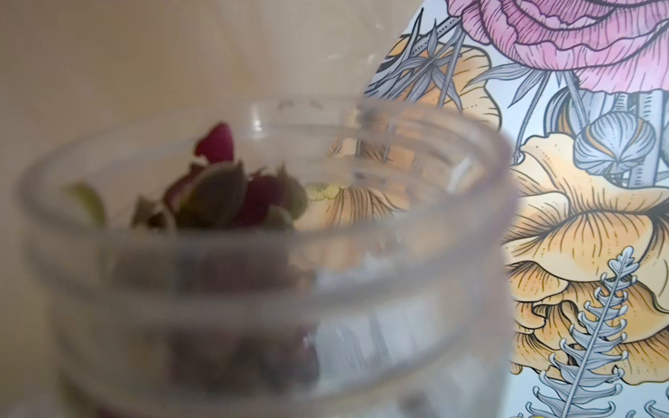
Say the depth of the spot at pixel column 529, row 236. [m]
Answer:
0.373
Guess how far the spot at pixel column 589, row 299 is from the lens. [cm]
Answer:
38.3
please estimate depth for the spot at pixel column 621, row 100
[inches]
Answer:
11.6
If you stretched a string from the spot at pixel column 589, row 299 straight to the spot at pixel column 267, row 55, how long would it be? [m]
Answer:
0.400
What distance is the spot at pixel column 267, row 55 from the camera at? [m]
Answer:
0.125
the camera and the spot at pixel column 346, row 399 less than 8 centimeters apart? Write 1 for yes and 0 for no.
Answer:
0
